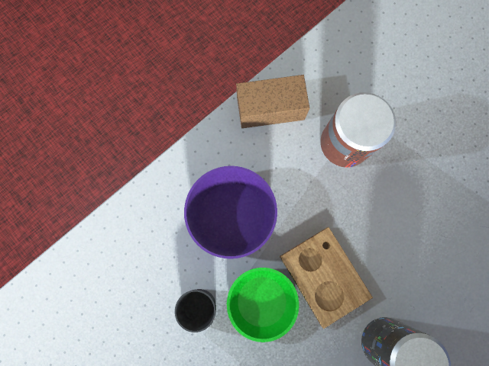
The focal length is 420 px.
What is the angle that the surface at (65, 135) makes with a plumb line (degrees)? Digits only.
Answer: 90
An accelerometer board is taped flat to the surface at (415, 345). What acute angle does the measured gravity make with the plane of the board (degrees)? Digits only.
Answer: 90
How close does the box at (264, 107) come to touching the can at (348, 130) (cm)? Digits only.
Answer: 3.1
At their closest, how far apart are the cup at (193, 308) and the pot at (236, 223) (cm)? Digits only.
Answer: 4.7
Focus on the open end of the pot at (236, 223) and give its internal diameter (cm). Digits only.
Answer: 11.3
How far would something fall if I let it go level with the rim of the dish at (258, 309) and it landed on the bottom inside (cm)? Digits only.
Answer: 2.8
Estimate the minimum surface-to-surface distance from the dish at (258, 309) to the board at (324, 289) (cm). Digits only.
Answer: 0.7
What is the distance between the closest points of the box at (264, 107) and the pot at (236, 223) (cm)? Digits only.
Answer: 7.0
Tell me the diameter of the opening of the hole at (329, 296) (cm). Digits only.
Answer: 3.9
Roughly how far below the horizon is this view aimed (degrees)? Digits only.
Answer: 81
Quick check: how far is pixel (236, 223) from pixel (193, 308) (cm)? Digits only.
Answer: 13.0
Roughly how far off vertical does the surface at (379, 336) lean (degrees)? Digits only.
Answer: 0
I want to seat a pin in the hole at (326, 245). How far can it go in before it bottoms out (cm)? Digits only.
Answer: 1.2
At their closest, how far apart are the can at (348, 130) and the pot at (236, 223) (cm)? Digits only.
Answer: 10.0
